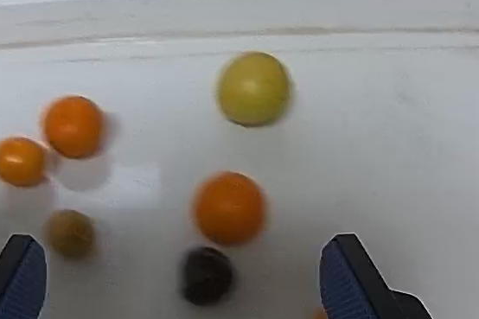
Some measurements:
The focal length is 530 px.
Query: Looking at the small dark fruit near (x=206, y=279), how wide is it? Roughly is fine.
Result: 1in.
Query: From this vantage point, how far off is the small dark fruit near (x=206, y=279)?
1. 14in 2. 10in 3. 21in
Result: 2. 10in
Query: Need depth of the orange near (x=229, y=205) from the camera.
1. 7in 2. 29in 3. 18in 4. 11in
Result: 4. 11in
